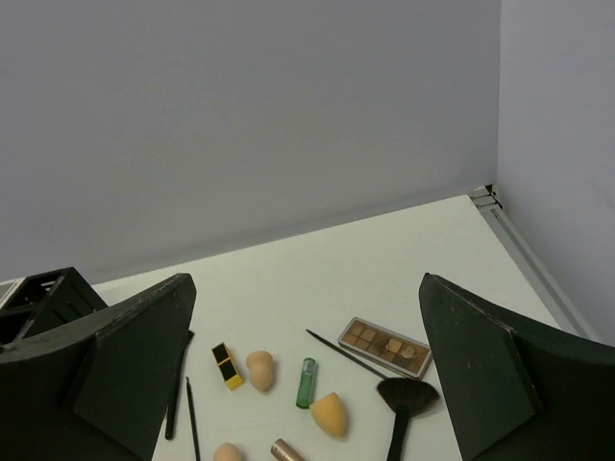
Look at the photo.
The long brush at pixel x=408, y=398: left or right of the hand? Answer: Looks like right.
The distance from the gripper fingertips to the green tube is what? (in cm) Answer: That's about 41.2 centimetres.
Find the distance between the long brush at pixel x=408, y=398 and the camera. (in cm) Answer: 46.1 centimetres, roughly.
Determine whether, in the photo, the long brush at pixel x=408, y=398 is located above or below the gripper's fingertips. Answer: The long brush at pixel x=408, y=398 appears below the gripper's fingertips in the photo.
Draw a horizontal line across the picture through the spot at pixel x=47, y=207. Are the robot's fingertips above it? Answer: No.
